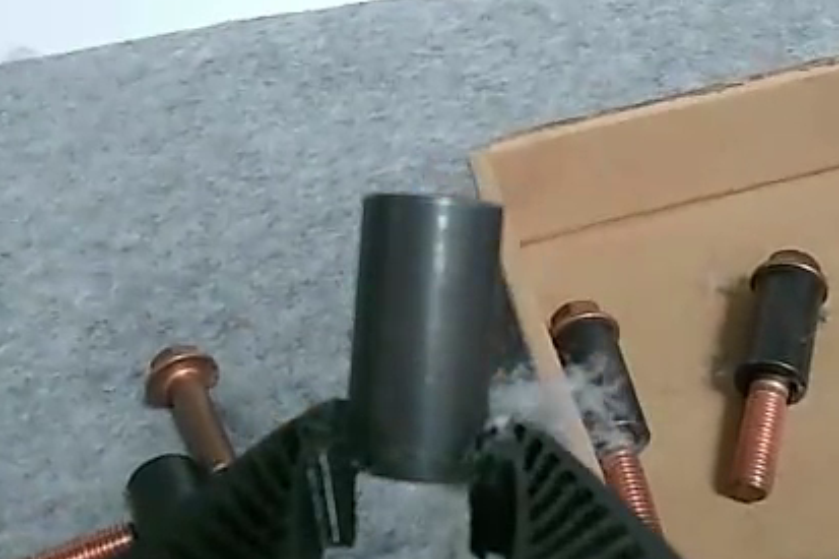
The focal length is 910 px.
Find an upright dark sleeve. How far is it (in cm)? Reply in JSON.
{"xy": [423, 334], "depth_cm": 12.3}
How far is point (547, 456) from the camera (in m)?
0.12
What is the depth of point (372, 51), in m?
0.41
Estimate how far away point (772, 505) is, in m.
0.22
